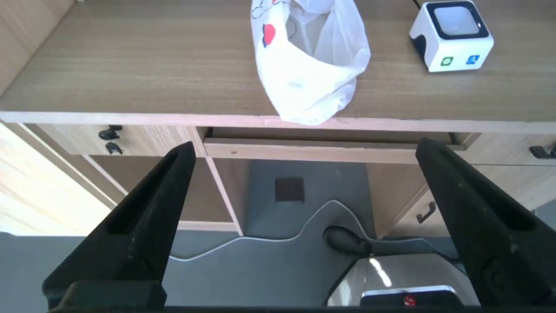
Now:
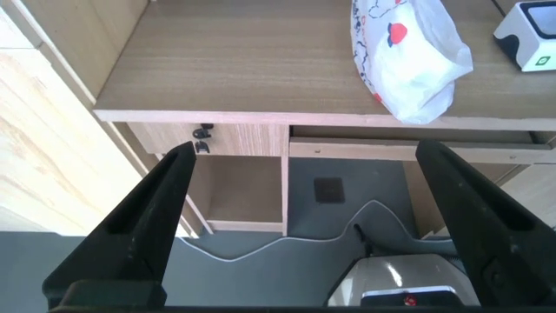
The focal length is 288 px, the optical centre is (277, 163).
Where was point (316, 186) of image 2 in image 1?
[277, 186]
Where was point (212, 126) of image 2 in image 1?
[121, 127]
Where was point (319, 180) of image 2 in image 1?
[280, 180]
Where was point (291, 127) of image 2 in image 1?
[204, 128]
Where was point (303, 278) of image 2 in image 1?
[256, 278]
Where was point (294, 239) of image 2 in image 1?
[250, 239]
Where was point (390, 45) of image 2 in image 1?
[265, 46]
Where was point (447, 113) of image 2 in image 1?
[342, 114]
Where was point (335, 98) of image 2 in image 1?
[236, 99]
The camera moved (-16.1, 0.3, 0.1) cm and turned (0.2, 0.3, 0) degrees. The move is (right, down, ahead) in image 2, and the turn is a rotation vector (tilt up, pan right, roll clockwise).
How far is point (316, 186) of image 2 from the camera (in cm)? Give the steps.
Same point in image 1: (277, 186)
Lens distortion: small
With the camera's turn undone = (277, 186) rotated by (-0.2, -0.3, 0) degrees = (275, 187)
Shift in x = 275 - 316 = -41 px
Pixels from centre = 275 - 277 = -2 px
Depth = (focal length · move right - pixels from centre · move ahead) / shift = (288 · (-16.1) - (-2) · 0.1) / (-41) = (-4636.8 - (-0.2)) / (-41) = -4636.6 / (-41) = 113.1 cm
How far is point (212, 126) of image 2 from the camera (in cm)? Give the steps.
Same point in image 1: (121, 127)
Lens distortion: small
With the camera's turn undone = (121, 127) rotated by (-0.2, -0.3, 0) degrees = (119, 128)
Shift in x = 119 - 212 = -93 px
Pixels from centre = 119 - 277 = -158 px
Depth = (focal length · move right - pixels from centre · move ahead) / shift = (288 · (-16.1) - (-158) · 0.1) / (-93) = (-4636.8 - (-15.8)) / (-93) = -4621 / (-93) = 49.7 cm
